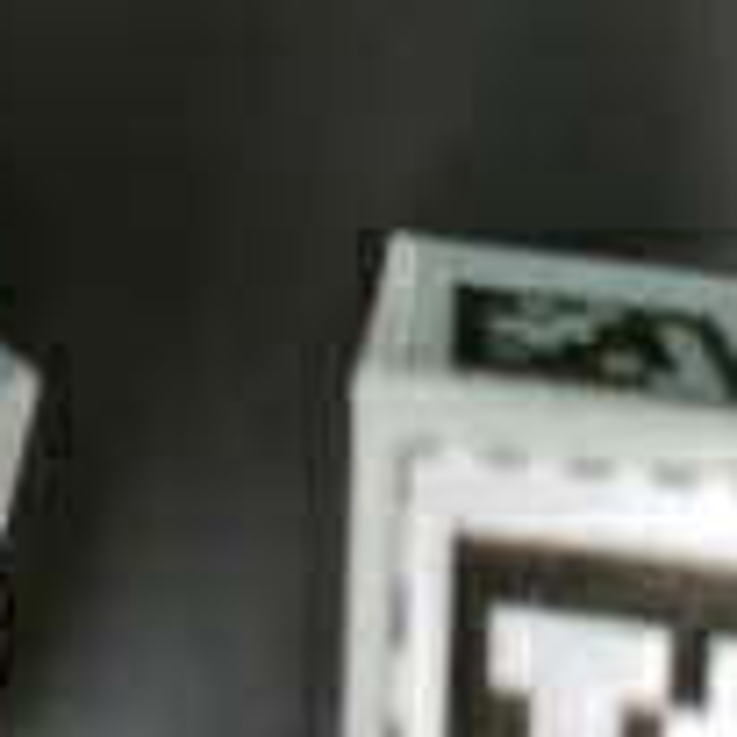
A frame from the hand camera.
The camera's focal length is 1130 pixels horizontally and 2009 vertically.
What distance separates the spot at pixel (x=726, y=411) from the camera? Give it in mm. 60 mm
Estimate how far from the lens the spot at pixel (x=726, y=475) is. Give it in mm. 59 mm
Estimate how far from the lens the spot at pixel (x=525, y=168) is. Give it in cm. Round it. 9 cm
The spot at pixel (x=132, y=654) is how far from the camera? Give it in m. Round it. 0.10 m
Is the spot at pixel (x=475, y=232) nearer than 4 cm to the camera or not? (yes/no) no
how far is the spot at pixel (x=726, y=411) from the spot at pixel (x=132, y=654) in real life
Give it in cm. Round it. 5 cm
